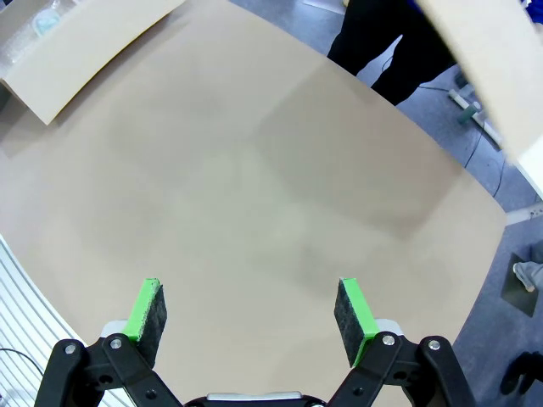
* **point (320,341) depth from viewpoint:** 38.1 cm.
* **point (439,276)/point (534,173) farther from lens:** Point (534,173).
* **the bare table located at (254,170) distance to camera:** 42.6 cm.
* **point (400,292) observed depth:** 40.9 cm.
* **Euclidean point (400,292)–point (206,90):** 42.0 cm.
